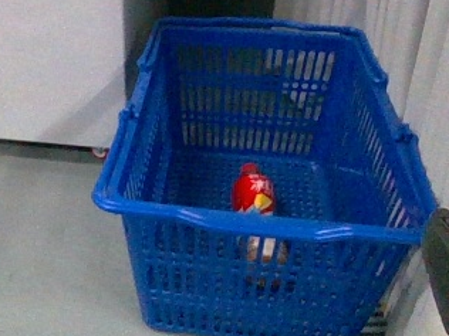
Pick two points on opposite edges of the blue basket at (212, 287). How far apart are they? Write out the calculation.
Physical size: about 32.4 cm
Edge pixels: (108, 160), (435, 204)
Size in pixels = sqrt((435 - 108)^2 + (204 - 160)^2) = 330 px
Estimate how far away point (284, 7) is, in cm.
123.2
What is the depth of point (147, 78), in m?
0.730
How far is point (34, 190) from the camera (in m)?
0.879
